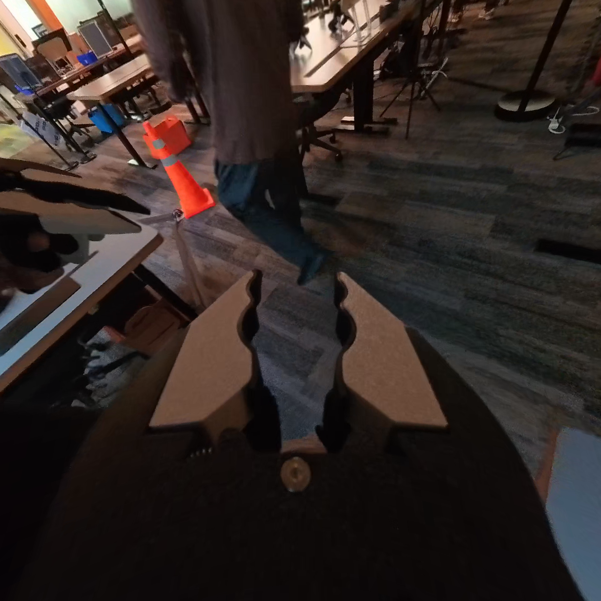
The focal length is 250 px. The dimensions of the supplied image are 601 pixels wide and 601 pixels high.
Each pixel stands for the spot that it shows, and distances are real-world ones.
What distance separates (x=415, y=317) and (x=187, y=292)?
4.900ft

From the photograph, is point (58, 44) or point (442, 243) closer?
point (442, 243)

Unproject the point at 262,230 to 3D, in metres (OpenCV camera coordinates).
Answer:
(-0.200, -0.367, 1.324)

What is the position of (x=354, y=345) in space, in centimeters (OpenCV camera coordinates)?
(1.9, 1.5, 8.6)

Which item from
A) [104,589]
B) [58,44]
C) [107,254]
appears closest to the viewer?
[104,589]

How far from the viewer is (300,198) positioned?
6.883 feet

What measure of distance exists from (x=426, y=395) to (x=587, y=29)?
4736 millimetres

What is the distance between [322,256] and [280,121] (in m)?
0.738

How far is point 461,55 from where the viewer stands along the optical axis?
2887 millimetres

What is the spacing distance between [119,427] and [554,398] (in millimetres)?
1477

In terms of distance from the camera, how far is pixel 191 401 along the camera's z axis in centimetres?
6.8

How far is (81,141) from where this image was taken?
4161 millimetres

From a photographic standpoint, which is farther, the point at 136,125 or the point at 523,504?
the point at 136,125

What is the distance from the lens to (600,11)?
8.881 feet

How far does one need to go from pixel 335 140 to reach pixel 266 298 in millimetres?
1874

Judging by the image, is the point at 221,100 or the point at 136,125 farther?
the point at 136,125

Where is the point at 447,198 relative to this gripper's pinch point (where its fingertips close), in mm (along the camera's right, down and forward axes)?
(1012, -685, 1586)

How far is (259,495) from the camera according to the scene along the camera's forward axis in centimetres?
4.7

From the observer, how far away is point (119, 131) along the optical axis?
281.9cm

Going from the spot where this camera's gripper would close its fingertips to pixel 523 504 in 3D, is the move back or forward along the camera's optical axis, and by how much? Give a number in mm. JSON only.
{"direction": "back", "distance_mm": 103}

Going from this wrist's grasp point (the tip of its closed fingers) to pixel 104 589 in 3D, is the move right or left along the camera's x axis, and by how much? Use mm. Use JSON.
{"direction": "left", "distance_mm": 28}

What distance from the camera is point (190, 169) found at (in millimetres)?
2865

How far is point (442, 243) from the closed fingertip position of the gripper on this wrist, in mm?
1675

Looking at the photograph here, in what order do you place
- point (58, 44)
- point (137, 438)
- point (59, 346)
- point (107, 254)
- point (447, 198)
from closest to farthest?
point (137, 438) < point (59, 346) < point (107, 254) < point (447, 198) < point (58, 44)

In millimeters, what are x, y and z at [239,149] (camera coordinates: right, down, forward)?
(-236, -589, 981)

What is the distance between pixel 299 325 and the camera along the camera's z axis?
1.455m

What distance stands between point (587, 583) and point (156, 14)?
1366mm
